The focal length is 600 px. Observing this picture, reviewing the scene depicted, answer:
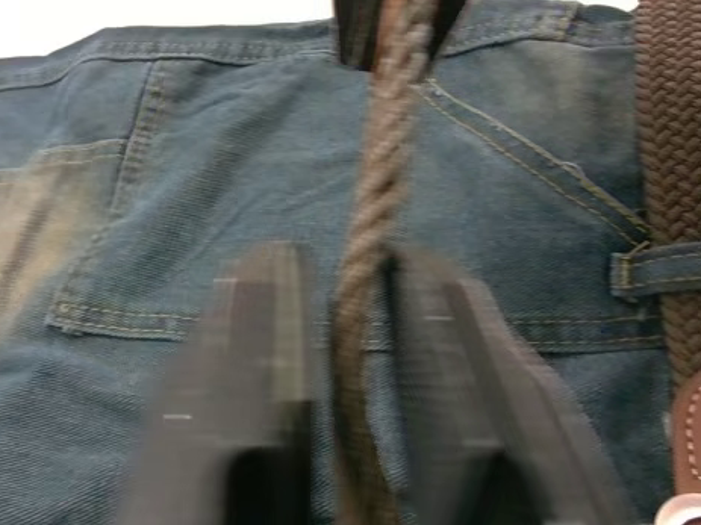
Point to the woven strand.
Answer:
(359, 218)

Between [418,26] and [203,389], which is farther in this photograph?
[418,26]

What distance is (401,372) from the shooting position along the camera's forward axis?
0.08 m

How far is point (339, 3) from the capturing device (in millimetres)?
104

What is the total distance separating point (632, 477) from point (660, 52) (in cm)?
12.4

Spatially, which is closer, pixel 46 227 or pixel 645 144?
pixel 645 144

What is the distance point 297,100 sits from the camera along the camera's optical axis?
25.9 centimetres

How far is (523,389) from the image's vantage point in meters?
0.07

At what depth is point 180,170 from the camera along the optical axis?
0.809 feet

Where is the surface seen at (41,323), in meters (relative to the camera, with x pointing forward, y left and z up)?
(0.216, 0.115, -0.023)

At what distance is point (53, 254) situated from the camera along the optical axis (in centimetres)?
23.9

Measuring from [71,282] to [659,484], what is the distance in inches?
7.94

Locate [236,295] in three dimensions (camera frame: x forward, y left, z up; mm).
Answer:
(78, 15, -4)

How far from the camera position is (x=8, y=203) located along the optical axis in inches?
10.38

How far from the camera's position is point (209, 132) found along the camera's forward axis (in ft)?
0.84

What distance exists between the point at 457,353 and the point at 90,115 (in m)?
0.27

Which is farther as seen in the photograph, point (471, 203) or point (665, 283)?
point (471, 203)
